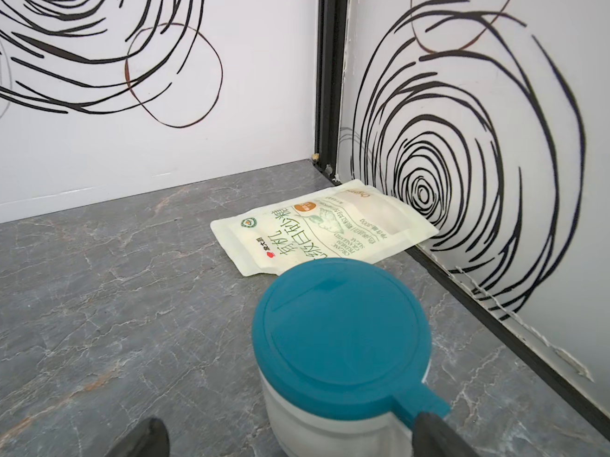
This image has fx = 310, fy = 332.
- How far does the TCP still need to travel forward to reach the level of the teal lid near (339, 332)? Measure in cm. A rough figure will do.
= 5
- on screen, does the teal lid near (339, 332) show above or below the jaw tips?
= above
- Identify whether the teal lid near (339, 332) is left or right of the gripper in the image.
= right
